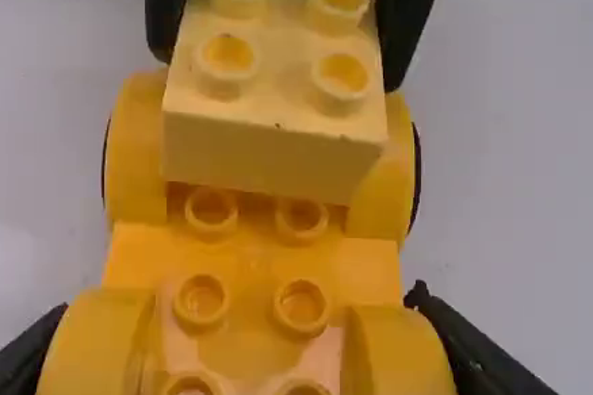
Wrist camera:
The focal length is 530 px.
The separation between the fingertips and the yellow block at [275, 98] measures 4.4 centimeters.
